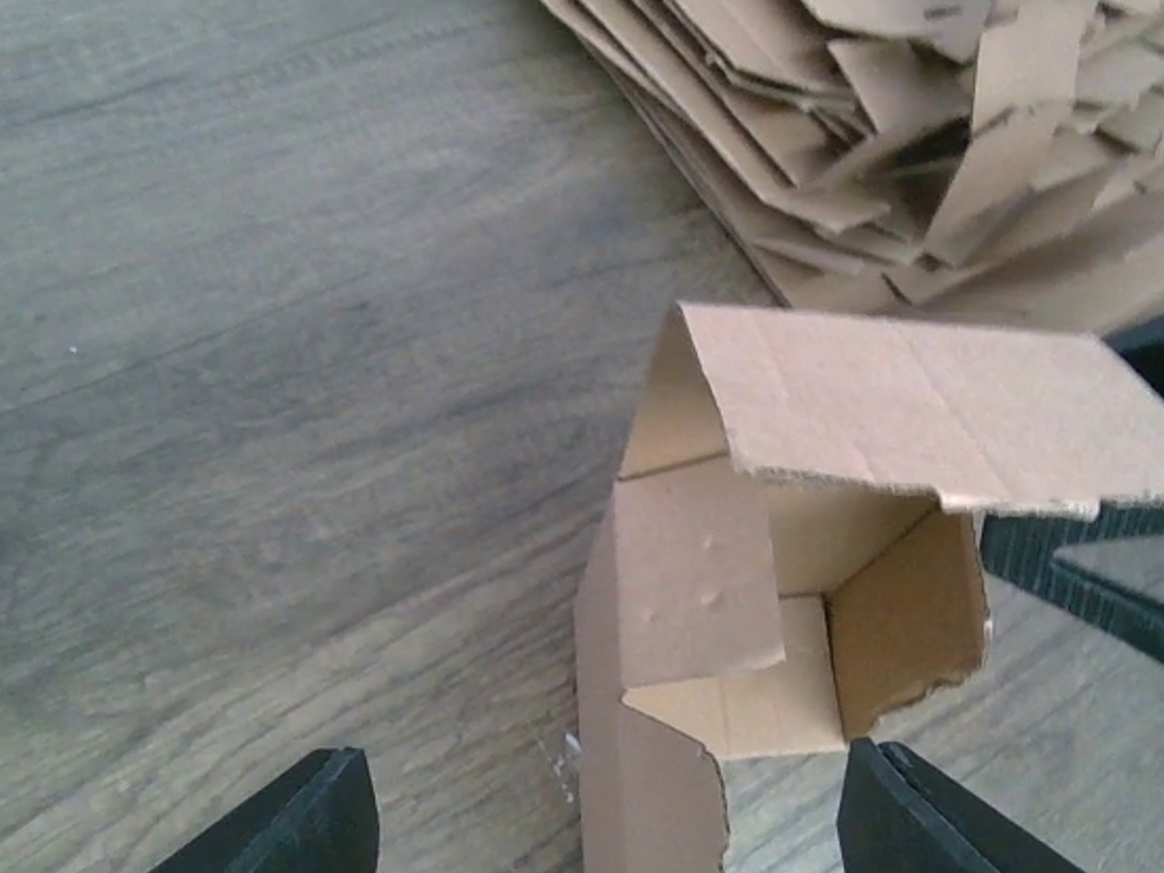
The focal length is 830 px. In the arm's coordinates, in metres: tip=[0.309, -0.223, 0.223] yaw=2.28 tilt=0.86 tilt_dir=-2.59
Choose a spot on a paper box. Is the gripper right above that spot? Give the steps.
Paper box: at (796, 590)
Going straight down, the gripper lands at: (504, 838)
Gap right in the picture ≈ 0.103 m
Gap up in the picture ≈ 0.084 m
Picture right, in the arm's axes = (cos(yaw), sin(yaw)) = (cos(2.28), sin(2.28)) = (-0.651, 0.759)
Picture up, in the arm's axes = (-sin(yaw), cos(yaw)) = (-0.759, -0.651)
Move = gap right * picture right + gap up * picture up = 0.103 * (-0.651, 0.759) + 0.084 * (-0.759, -0.651) = (-0.131, 0.023) m
Target = tip + move = (0.309, -0.223) + (-0.131, 0.023) = (0.178, -0.200) m
Length of the move = sqrt((-0.131)^2 + 0.023^2) = 0.133 m
Lined up (within 0.02 m)? 0.133 >= 0.02, so no
